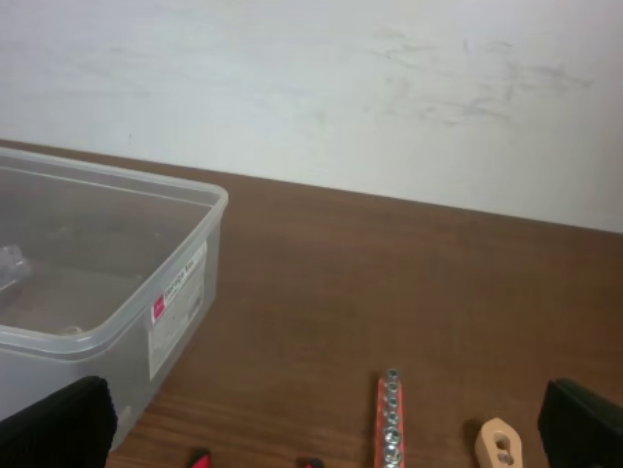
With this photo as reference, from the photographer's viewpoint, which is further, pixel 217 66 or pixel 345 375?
pixel 217 66

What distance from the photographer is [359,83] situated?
0.561 meters

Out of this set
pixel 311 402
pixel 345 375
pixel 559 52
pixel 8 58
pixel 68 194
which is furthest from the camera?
pixel 8 58

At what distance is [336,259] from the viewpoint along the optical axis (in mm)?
469

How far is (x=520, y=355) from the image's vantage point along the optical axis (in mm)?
365

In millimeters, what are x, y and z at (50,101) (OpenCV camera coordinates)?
(-369, -188, 639)

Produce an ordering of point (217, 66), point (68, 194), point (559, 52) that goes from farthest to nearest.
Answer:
point (217, 66) → point (559, 52) → point (68, 194)

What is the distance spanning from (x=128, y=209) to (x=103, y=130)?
1.121 feet

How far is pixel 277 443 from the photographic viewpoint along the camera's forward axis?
276 millimetres

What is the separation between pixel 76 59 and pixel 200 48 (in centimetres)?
17.6

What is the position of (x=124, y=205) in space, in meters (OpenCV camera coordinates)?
(-0.152, -0.023, 0.367)

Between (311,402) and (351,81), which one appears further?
(351,81)

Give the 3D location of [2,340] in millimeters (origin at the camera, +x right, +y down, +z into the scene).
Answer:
(-140, 48, 205)

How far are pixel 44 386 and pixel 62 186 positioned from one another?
0.658 ft

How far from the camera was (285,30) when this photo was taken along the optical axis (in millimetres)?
545

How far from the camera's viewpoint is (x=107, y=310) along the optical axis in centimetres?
36.8

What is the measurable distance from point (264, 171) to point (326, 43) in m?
0.191

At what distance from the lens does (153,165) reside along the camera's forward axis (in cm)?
64.3

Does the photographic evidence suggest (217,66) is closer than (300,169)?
Yes

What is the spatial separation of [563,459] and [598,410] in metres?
0.017

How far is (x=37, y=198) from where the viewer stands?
0.382 metres

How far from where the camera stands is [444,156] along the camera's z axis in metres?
0.586

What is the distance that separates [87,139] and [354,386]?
1.807 feet
